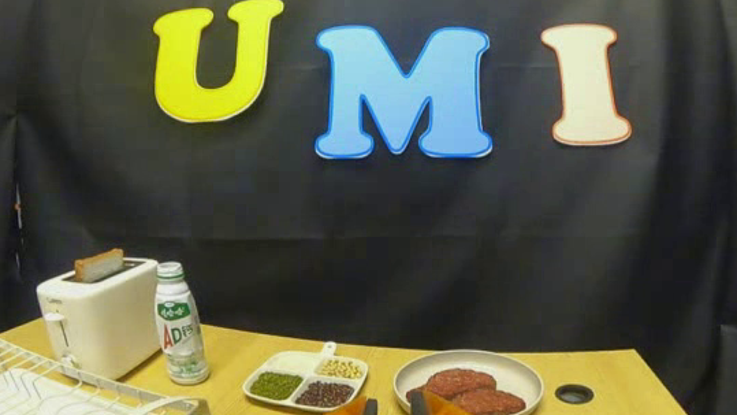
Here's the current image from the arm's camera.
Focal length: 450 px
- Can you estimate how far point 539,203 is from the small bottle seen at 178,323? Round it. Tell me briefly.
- Looks like 27 in.
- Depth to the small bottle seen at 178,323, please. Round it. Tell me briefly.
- Roughly 22 in.
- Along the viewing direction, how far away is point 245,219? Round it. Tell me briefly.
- Point 245,219 sits about 35 in away.
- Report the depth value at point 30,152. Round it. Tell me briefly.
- That's 35 in.
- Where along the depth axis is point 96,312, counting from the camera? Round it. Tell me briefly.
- Maybe 20 in.
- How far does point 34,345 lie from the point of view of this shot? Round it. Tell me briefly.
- Around 24 in.
